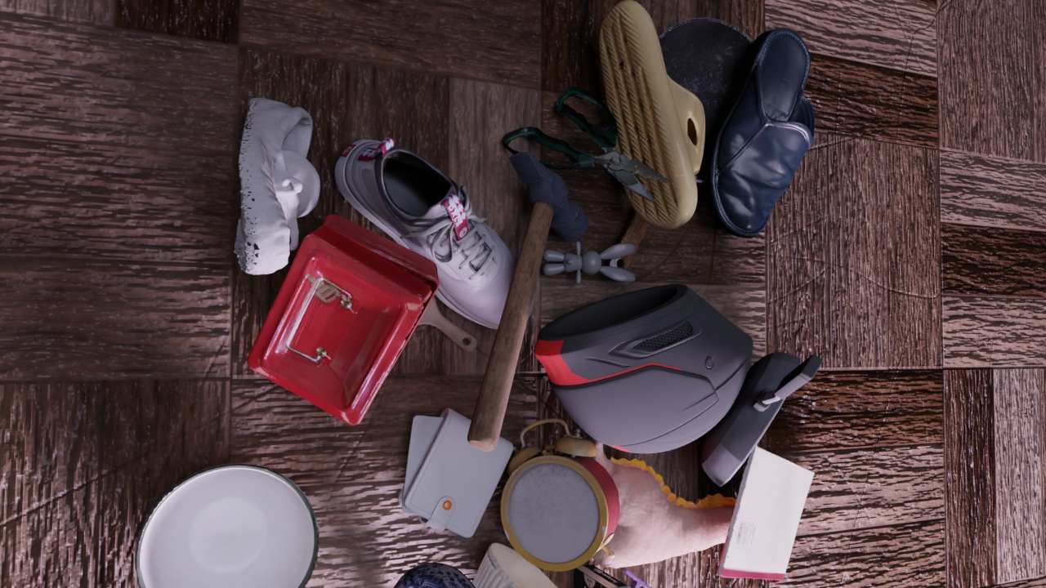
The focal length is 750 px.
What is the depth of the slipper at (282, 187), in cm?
66.2
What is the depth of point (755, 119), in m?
0.87
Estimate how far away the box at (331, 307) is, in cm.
71.4
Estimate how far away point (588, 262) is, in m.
0.86
